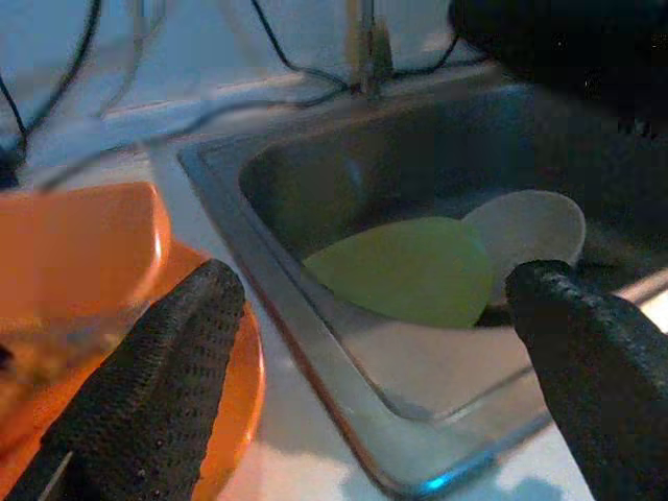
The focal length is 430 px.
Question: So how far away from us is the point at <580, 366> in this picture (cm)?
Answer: About 7.3 cm.

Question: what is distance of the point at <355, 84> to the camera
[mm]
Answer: About 547 mm.

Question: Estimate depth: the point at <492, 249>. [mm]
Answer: About 484 mm.

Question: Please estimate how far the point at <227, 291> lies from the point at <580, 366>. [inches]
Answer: About 2.8 in.

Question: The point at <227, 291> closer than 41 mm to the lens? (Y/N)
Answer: N.

